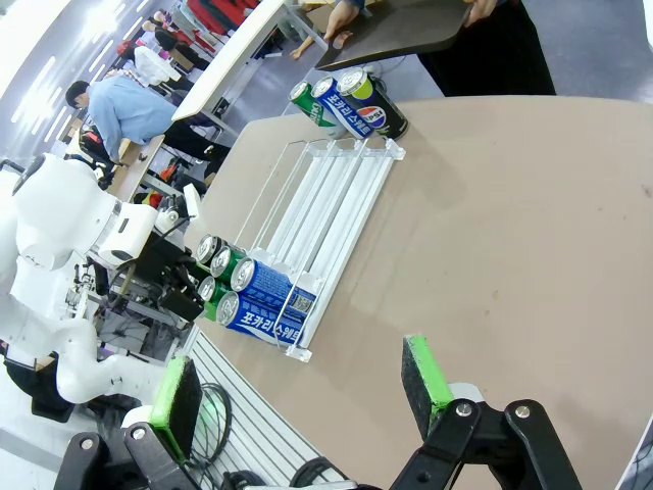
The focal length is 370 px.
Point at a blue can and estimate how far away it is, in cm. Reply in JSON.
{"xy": [243, 315], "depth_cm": 49.4}
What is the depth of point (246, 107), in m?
3.91
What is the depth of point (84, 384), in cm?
73.1
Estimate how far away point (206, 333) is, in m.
0.78
